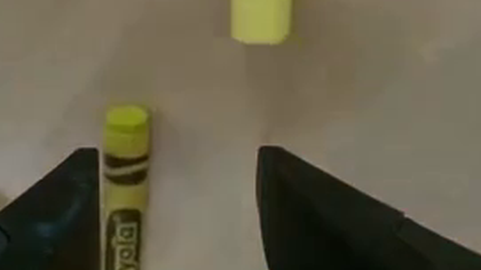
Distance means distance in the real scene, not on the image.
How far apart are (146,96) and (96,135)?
0.013 metres

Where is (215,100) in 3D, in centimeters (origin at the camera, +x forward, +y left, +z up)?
(10.8, 0.5, 0.7)

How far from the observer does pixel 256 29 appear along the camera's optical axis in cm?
9.5

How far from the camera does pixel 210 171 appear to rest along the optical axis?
0.378 feet

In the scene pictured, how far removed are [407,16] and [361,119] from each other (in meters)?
0.020

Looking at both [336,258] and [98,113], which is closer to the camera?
[336,258]

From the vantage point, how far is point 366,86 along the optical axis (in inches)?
4.27

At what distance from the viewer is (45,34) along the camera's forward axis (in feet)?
0.325

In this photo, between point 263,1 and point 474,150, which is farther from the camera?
point 474,150

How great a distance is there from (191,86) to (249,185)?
0.96 inches

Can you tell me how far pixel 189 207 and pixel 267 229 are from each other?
21 millimetres

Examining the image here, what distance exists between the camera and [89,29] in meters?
0.099

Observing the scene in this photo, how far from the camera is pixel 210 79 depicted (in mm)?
106

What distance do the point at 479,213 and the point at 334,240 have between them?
5.6cm

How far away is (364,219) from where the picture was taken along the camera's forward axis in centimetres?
8.1

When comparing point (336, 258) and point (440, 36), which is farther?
point (440, 36)

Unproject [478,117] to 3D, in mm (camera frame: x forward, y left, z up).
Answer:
(113, -42, 3)

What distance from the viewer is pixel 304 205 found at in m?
0.087

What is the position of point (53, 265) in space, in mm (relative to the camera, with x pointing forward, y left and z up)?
(66, 22, -15)

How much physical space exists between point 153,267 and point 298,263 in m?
0.045

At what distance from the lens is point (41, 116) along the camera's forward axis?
10.7cm
